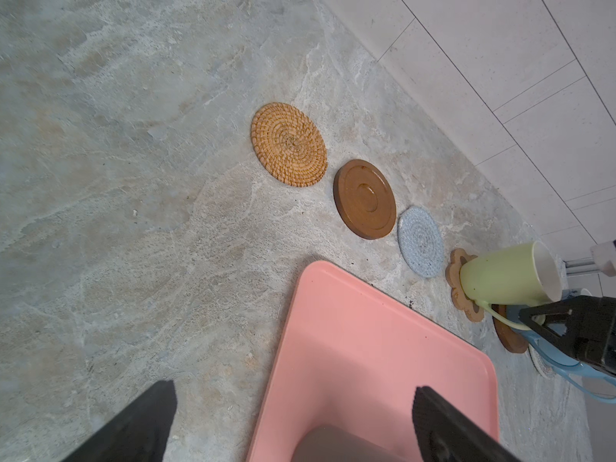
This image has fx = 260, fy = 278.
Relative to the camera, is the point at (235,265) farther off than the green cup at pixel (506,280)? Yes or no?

No.

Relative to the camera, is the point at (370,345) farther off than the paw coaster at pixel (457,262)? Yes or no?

No.

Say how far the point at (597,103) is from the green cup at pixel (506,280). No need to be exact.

39 cm.

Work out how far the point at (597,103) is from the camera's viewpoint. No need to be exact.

52 cm.

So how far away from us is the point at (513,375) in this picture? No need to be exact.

47 cm.

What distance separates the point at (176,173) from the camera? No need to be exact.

25 cm.

